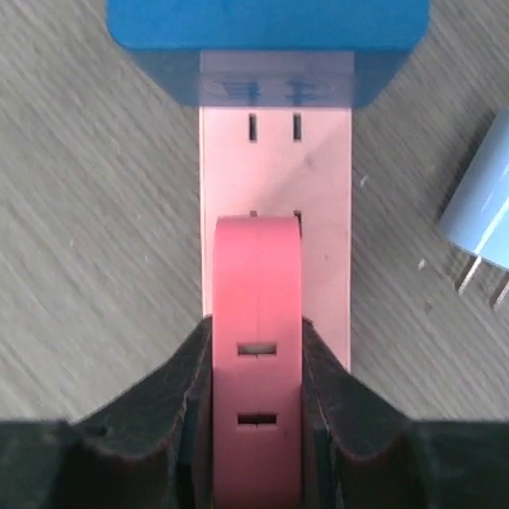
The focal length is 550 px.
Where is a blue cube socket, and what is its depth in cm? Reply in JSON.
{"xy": [260, 36], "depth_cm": 9.9}
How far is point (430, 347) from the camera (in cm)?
19.1
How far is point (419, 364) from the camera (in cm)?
19.2
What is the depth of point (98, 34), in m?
0.183
